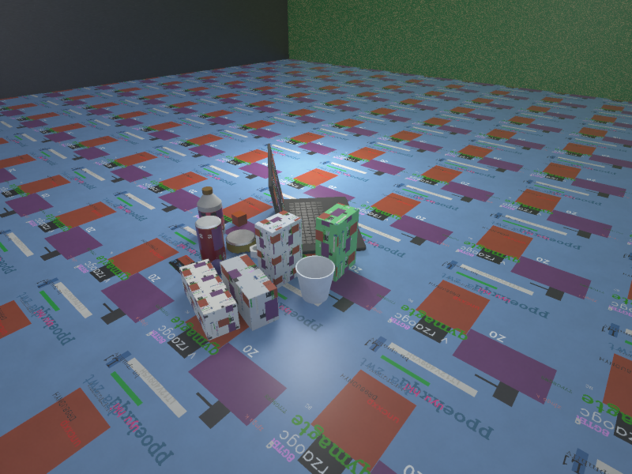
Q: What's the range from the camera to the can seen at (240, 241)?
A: 1.066 meters
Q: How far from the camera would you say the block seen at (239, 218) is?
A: 1.192 meters
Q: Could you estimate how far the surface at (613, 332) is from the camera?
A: 0.828 meters
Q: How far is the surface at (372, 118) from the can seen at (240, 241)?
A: 1.532 meters
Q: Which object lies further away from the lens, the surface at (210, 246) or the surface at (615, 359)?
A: The surface at (210, 246)
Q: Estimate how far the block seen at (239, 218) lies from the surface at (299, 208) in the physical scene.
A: 0.209 meters
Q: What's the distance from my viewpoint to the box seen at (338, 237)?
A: 0.906 meters
